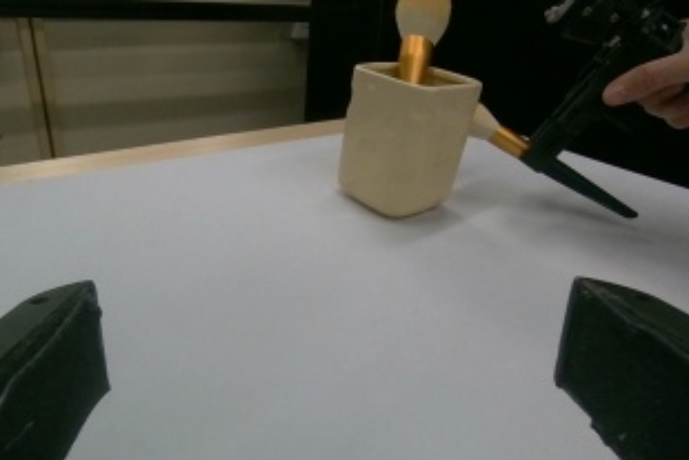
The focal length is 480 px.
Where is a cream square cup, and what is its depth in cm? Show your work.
Pixel: (407, 121)
Endpoints: (393, 217), (416, 86)
Apparent size = sqrt((416 - 393)**2 + (217 - 86)**2) = 133 px
Real size ~ 10.3 cm
Depth = focal length * real size / apparent size = 480 * 10.3 / 133 = 37.2 cm
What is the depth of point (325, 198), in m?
0.427
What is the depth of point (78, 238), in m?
0.334
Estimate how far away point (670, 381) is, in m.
0.067
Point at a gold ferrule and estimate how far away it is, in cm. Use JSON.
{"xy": [414, 47], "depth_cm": 38.1}
